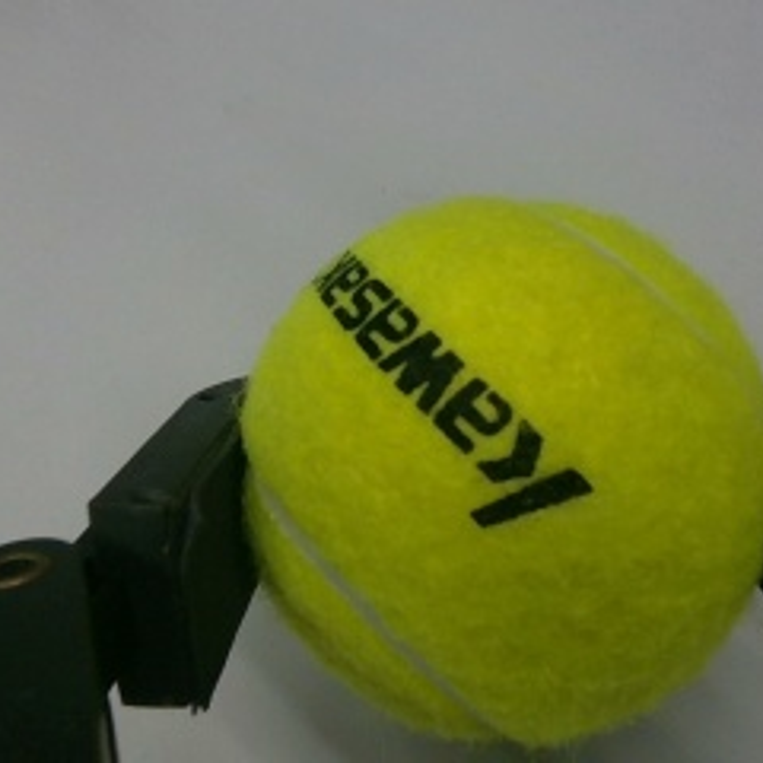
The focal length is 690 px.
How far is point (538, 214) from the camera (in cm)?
7.7
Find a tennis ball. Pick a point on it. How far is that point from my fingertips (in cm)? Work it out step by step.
Where the fingertips would meet: at (492, 420), depth ≈ 11.2 cm
Tennis ball: at (510, 443), depth ≈ 6.5 cm
Forward = object depth - fingertip depth = 6.5 - 11.2 = -4.7 cm
Right of the fingertips ≈ -0.2 cm
Down from the fingertips ≈ -0.1 cm
Straight-line distance = sqrt(forward^2 + right^2 + down^2) = sqrt((-4.7)^2 + (-0.2)^2 + (-0.1)^2) = 4.7 cm
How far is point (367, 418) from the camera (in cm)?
6.9
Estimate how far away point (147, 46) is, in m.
0.19
